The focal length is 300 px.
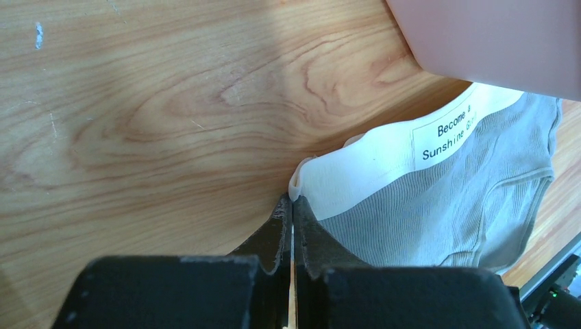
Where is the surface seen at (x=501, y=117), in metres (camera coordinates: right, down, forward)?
(0.160, -0.039, 0.228)

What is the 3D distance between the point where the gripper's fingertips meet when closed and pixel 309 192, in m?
0.010

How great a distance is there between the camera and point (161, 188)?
0.393ft

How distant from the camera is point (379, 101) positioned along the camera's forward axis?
0.163m

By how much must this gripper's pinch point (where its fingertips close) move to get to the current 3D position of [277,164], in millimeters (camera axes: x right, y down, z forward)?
(-7, -19, -6)

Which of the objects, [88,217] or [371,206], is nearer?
[88,217]

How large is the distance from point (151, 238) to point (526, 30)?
0.521 ft

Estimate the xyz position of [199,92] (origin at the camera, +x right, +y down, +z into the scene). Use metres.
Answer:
(-0.037, -0.029, 0.115)

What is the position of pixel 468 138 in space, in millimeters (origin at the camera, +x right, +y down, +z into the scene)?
(125, -21, 214)

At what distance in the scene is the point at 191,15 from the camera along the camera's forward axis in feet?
0.344

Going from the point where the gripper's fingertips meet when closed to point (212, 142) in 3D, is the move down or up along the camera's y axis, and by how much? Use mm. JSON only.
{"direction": "up", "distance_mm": 28}

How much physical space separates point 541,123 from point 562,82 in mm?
203

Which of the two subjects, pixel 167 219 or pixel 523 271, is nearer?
pixel 167 219

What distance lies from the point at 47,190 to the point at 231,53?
3.20 inches

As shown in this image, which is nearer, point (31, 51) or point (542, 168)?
point (31, 51)

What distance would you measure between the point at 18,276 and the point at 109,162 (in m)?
0.051

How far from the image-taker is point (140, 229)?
0.121 meters

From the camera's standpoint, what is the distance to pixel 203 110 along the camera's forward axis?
0.387 ft

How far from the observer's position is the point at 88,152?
4.05 inches

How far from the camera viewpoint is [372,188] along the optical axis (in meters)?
0.178

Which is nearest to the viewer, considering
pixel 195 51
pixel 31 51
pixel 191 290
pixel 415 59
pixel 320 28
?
pixel 191 290

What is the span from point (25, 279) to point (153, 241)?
4.3 centimetres

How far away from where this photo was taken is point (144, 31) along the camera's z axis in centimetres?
9.9

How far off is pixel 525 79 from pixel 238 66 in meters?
0.113

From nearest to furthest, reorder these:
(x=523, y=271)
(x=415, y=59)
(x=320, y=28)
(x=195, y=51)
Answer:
(x=195, y=51) → (x=320, y=28) → (x=415, y=59) → (x=523, y=271)

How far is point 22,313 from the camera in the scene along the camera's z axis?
109mm

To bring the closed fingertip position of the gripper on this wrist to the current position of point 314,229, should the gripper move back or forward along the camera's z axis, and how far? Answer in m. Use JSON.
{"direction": "back", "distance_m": 0.051}
